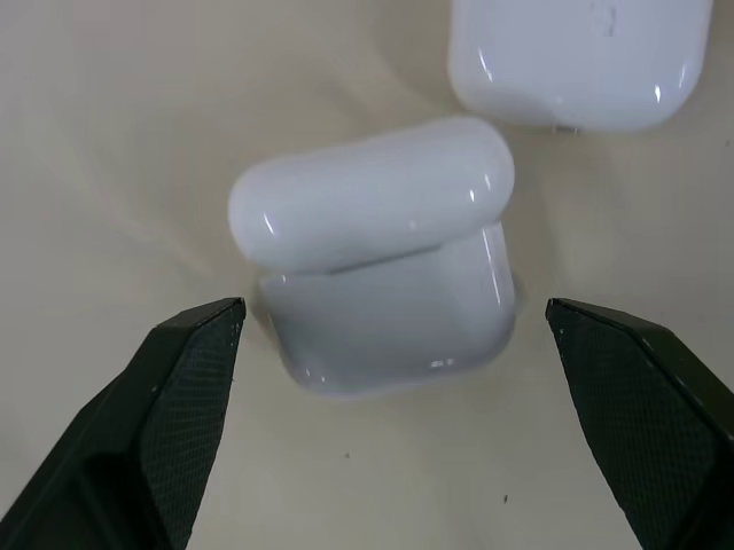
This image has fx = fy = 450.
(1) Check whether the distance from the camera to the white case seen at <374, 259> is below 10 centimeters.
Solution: Yep
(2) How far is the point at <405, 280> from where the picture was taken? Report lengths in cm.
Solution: About 9 centimeters
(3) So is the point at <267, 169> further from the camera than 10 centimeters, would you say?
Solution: Nope
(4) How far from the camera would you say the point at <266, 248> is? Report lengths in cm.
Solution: About 8 centimeters
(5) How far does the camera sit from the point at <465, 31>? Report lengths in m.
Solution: About 0.08 meters
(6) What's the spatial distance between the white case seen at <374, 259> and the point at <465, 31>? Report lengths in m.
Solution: About 0.04 meters
